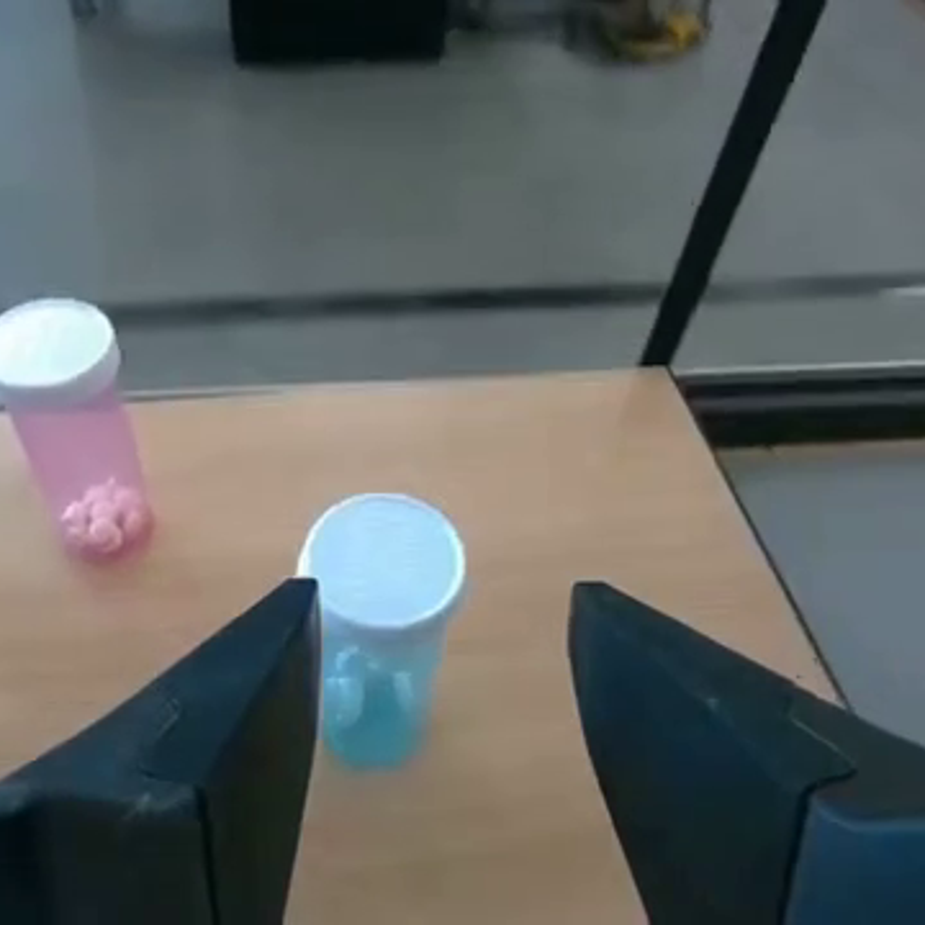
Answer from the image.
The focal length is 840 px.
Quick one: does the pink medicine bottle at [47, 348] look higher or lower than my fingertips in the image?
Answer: higher
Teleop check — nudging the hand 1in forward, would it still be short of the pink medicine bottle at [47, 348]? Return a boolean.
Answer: true
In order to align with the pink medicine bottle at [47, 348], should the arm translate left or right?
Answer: left
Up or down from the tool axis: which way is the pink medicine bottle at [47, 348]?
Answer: up
